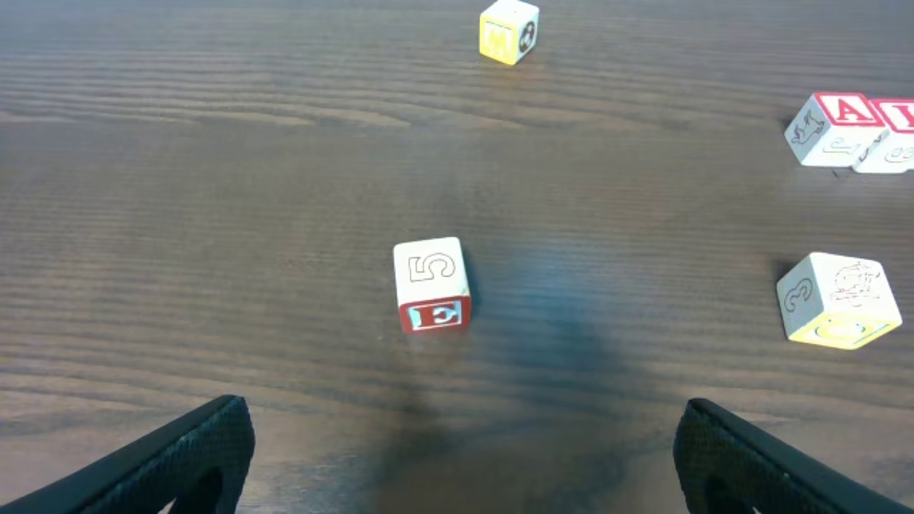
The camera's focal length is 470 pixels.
[request] Q: Based on the wrist camera image, which vertical direction must the end effector shift to point directly at the cube at pixel (516, 34)?
[reply] Up
[request] need to line the fingers up with the block at pixel (839, 309), which way, left or right?
[reply] Right
[request] From the wrist camera view, is the cube at pixel (516, 34) on the gripper's left side?
[reply] No
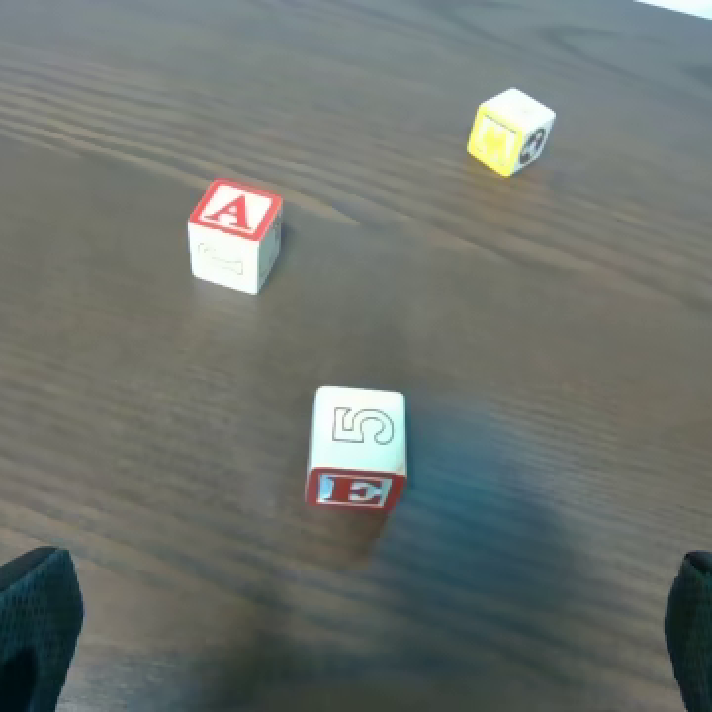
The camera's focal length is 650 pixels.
[request] Q: Based on the wrist camera image, which vertical direction must the end effector shift to point directly at the cube at pixel (511, 129)?
[reply] Up
[request] need to line the fingers up with the cube at pixel (511, 129), which way, left or right?
[reply] Right
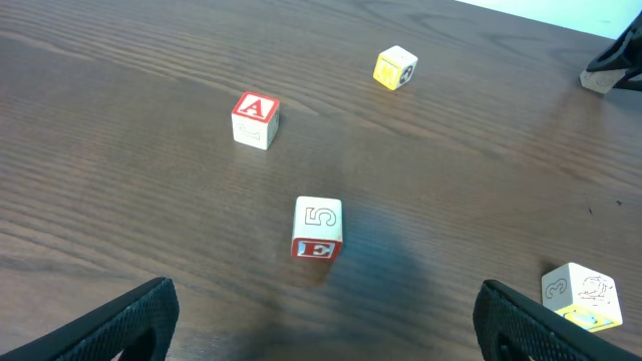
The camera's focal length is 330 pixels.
[request] need to line the fingers up with the drawing at pixel (558, 285), which way, left or right?
[reply] Right
